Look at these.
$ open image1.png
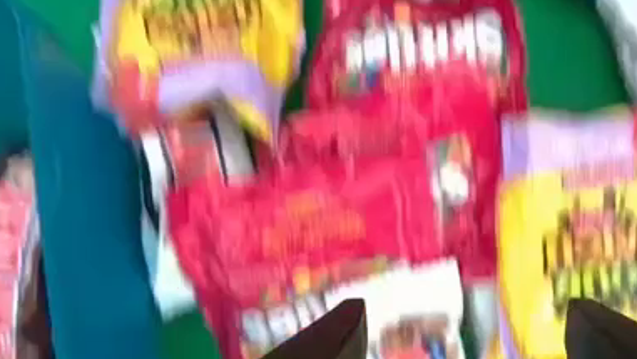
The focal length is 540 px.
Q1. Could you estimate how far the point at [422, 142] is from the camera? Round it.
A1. ~18 centimeters

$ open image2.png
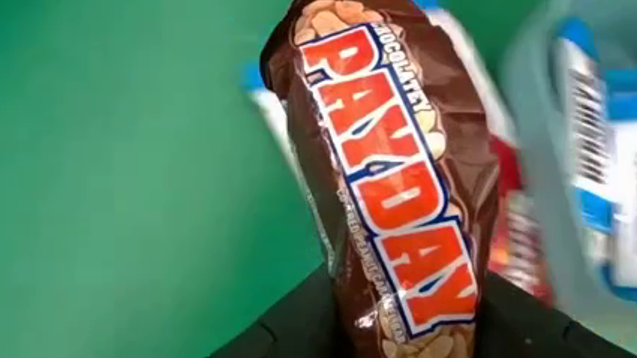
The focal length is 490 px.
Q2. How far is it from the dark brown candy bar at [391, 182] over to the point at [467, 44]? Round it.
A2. ~16 centimeters

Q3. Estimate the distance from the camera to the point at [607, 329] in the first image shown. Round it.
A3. ~8 centimeters

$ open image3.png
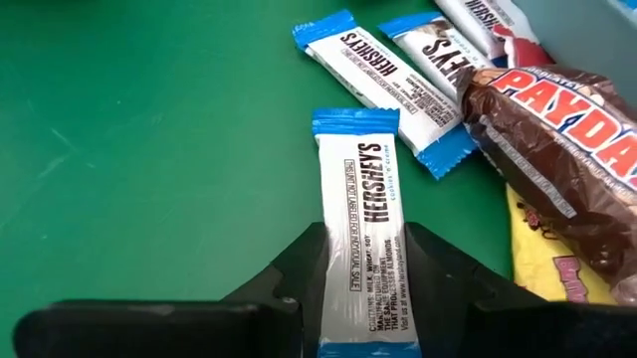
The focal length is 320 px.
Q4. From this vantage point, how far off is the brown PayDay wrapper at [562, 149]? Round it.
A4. ~10 centimeters

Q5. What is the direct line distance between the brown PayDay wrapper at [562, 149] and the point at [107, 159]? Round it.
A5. ~16 centimeters

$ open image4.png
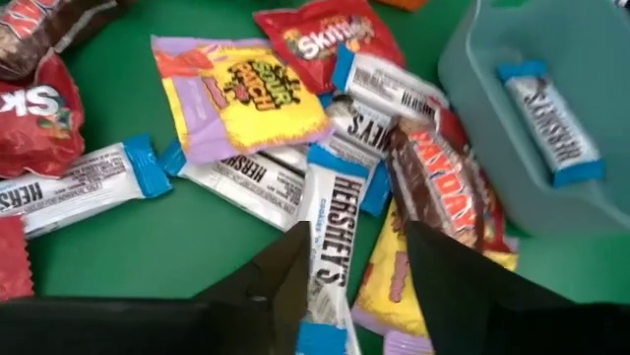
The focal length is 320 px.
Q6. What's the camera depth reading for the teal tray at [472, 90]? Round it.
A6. ~18 centimeters

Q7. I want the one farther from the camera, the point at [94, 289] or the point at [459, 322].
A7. the point at [94, 289]

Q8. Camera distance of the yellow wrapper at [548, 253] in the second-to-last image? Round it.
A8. ~11 centimeters

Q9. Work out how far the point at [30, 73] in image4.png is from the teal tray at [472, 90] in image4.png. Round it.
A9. ~23 centimeters

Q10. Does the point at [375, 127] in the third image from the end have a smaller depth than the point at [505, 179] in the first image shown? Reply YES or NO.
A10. YES

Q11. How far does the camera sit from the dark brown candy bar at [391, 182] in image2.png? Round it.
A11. ~8 centimeters

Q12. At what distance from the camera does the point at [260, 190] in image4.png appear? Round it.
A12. ~16 centimeters

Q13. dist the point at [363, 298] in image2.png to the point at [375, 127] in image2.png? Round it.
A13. ~3 centimeters

